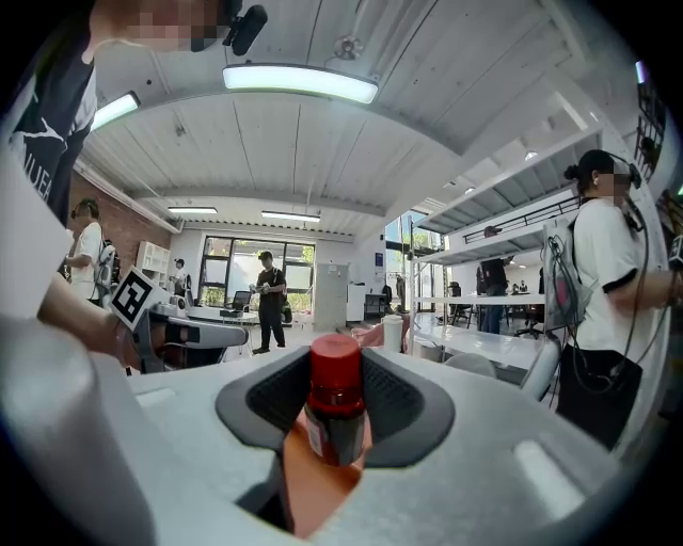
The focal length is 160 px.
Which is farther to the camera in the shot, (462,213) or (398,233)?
(398,233)

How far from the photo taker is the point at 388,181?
2454mm

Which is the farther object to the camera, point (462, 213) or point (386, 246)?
point (386, 246)

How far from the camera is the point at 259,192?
2.679 m

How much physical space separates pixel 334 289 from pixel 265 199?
2819 mm

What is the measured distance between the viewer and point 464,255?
1307 mm

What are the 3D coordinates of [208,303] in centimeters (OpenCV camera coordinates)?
(-392.1, 102.9, 403.5)

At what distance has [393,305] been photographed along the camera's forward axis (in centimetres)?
536.1

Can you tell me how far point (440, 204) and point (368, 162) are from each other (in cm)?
597.0

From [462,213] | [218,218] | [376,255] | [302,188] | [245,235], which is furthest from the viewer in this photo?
[376,255]

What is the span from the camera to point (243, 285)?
4.364 m

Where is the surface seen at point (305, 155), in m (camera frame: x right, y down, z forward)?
(-0.456, -1.594, 1.944)

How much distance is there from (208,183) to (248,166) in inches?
40.99

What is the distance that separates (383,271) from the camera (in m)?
5.259

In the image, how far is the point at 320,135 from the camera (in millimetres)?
1630

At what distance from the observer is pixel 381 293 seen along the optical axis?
5.130 metres

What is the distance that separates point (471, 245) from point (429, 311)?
18.904ft
